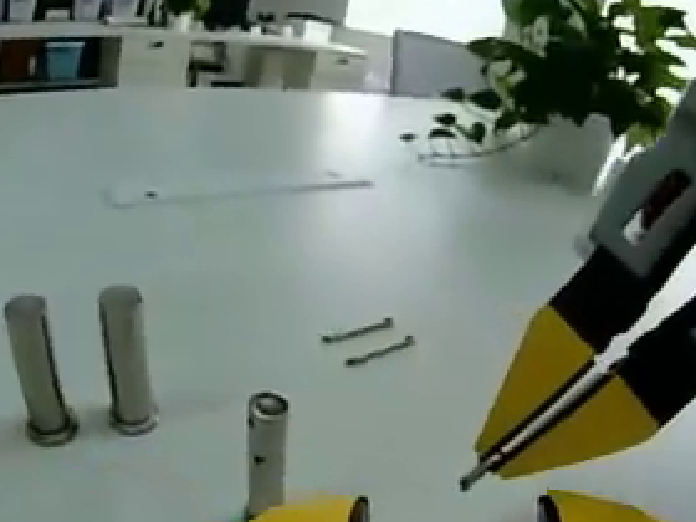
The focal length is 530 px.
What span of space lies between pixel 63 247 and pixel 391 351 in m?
0.254

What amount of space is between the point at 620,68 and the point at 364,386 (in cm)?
71.8

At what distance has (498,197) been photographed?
0.664 metres

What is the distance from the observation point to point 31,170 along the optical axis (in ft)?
1.594

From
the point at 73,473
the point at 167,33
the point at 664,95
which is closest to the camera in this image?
the point at 73,473

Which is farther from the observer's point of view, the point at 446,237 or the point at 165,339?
the point at 446,237

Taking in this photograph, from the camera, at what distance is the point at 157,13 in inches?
124.66

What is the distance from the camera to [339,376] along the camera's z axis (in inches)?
11.13

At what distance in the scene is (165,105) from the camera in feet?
2.785

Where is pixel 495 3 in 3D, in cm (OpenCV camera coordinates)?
(95.5, -178.4, 322.2)

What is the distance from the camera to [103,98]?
33.55 inches

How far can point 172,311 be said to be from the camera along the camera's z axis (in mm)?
311

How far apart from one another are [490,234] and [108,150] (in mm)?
452

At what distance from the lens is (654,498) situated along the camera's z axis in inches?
8.47

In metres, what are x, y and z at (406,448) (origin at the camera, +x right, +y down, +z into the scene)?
(0.026, 0.089, 0.239)

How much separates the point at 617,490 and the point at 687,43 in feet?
2.531

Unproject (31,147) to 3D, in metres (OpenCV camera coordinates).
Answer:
(-0.391, -0.134, 0.548)

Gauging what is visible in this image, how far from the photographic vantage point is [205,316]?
0.312 meters

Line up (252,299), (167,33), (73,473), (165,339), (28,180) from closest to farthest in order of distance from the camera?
1. (73,473)
2. (165,339)
3. (252,299)
4. (28,180)
5. (167,33)

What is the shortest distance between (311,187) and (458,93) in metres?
0.430

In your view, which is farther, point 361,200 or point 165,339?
point 361,200

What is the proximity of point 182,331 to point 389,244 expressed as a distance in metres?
0.219
